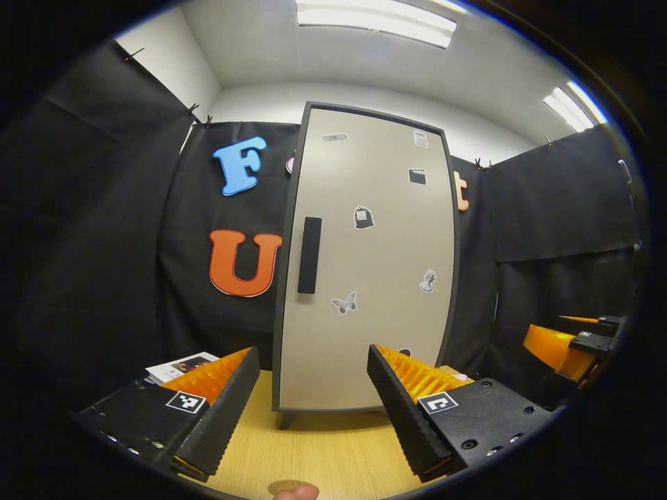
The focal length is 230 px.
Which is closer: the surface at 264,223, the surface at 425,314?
surface at 425,314
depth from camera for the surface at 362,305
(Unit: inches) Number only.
15.8
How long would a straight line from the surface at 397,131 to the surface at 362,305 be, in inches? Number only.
18.2
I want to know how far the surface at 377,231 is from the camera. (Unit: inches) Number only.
16.5
